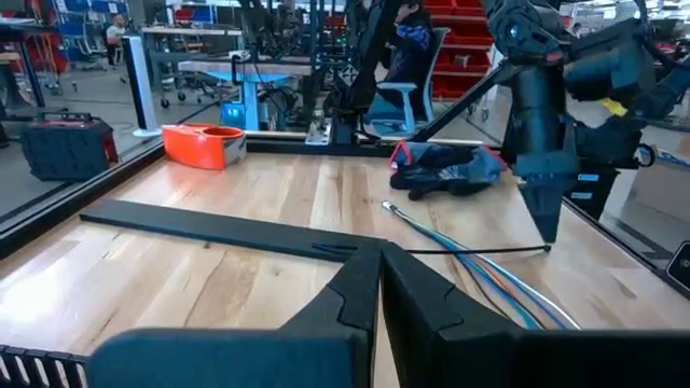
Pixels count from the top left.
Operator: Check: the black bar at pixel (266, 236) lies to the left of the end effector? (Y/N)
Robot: Y
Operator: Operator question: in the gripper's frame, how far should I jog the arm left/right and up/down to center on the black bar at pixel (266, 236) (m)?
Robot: left by 0.111 m / down by 0.137 m
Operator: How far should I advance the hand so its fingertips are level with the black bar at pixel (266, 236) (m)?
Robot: around 0.292 m
